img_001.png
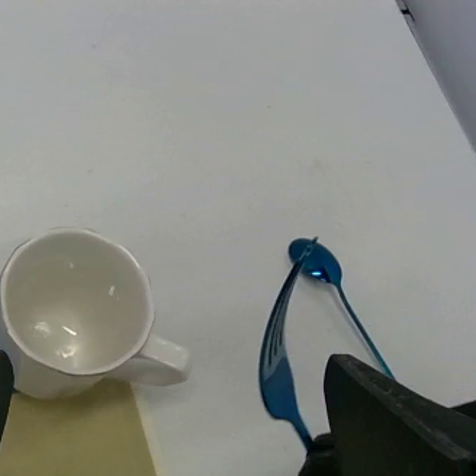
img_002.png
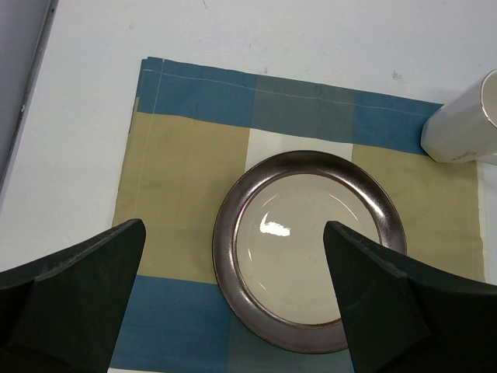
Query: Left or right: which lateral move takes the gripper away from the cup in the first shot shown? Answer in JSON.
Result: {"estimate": "right"}
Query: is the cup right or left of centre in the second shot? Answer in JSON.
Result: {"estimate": "right"}
